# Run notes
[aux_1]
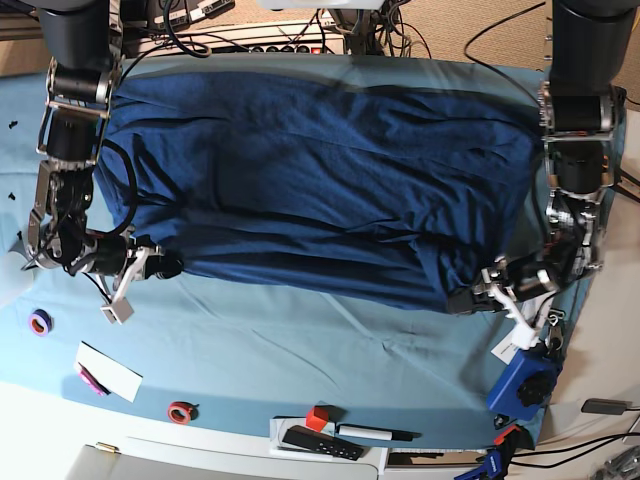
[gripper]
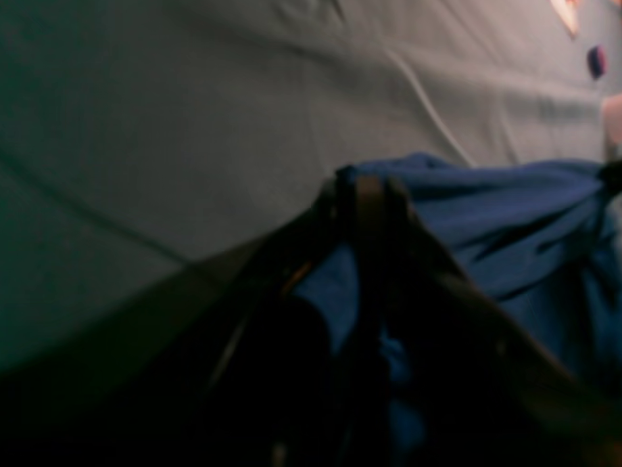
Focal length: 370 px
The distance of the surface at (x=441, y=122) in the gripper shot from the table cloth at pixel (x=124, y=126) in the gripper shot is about 195 mm.
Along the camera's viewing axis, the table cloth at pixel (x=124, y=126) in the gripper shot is 132 mm out.
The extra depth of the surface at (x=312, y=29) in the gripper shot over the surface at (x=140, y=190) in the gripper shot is 59 mm.
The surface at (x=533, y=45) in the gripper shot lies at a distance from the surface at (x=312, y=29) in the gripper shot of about 350 mm.
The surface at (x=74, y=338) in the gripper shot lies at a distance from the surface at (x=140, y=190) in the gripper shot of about 49 mm.
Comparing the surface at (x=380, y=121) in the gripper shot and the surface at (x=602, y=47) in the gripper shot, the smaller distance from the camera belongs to the surface at (x=380, y=121) in the gripper shot.
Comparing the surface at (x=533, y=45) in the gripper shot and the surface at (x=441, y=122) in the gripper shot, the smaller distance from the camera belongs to the surface at (x=441, y=122) in the gripper shot.
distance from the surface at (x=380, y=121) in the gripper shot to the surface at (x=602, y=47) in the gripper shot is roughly 726 mm
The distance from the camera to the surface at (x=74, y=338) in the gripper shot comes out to 113 mm.
